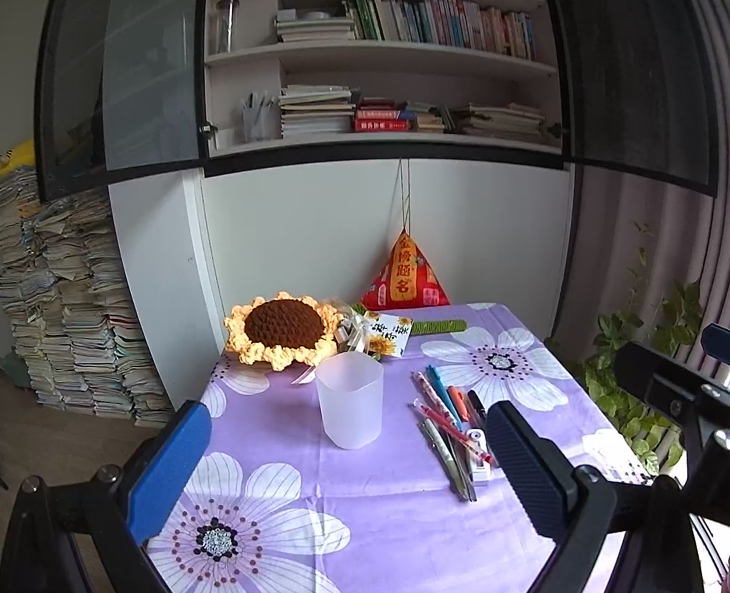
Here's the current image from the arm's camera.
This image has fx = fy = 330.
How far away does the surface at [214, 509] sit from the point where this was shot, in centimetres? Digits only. 27
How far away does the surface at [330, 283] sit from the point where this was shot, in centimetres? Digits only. 87
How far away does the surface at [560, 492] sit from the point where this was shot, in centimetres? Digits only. 6
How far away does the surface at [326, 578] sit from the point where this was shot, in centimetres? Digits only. 21
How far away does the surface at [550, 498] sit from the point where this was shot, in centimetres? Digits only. 6
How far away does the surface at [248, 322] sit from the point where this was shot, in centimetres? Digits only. 53
